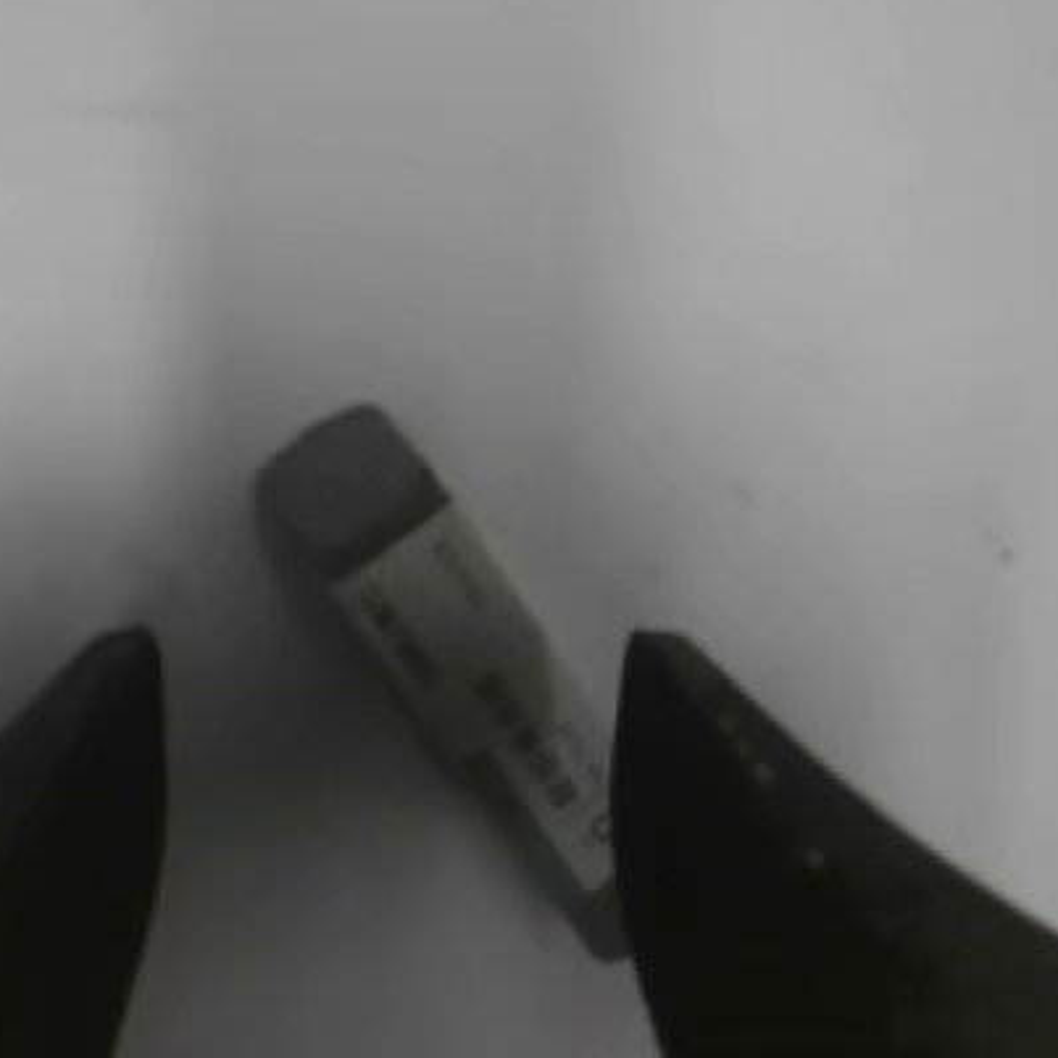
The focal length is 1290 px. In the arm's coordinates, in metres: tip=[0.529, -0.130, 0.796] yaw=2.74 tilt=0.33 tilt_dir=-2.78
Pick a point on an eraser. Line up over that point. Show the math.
Eraser: pixel (446, 667)
Where the gripper would land: (336, 672)
Gap right in the picture ~ 0.008 m
Gap up in the picture ~ 0.004 m
Picture right, in the arm's axes = (cos(yaw), sin(yaw)) = (cos(2.74), sin(2.74)) = (-0.920, 0.391)
Picture up, in the arm's axes = (-sin(yaw), cos(yaw)) = (-0.391, -0.920)
Move = gap right * picture right + gap up * picture up = 0.008 * (-0.920, 0.391) + 0.004 * (-0.391, -0.920) = (-0.009, -0.001) m
Goal = tip + move = (0.529, -0.130) + (-0.009, -0.001) = (0.520, -0.131) m
Length of the move = sqrt((-0.009)**2 + (-0.001)**2) = 0.009 m
Lined up before the move (within 0.02 m)? 0.009 < 0.02, so yes
